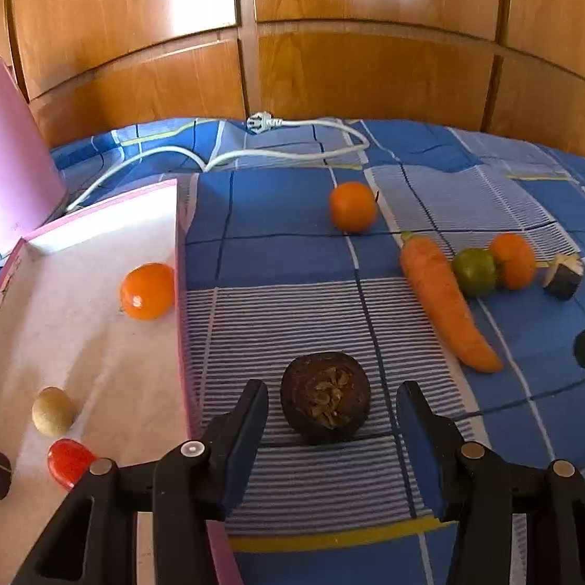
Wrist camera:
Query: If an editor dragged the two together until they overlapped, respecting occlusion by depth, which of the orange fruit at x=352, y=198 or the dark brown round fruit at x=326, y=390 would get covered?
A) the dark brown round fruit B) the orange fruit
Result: B
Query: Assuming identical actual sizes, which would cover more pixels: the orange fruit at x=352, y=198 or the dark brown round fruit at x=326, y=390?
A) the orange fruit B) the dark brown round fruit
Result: B
